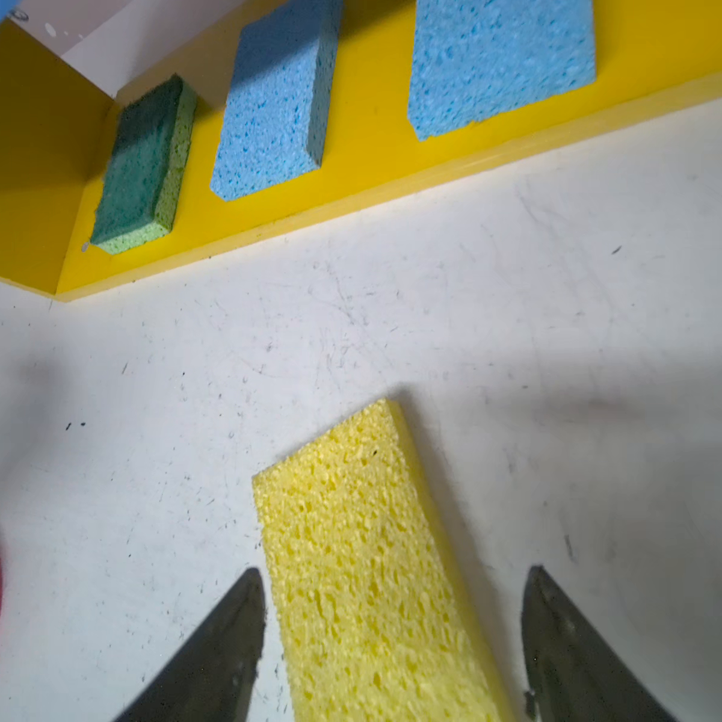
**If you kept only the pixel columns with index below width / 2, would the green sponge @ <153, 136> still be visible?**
Yes

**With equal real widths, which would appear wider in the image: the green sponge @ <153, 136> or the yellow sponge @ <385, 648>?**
The yellow sponge

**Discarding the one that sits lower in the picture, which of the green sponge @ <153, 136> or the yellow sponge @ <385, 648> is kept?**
The green sponge

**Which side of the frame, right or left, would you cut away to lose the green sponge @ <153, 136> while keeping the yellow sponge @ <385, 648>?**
Left

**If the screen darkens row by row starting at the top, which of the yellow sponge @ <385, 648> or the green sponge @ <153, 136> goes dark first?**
The green sponge

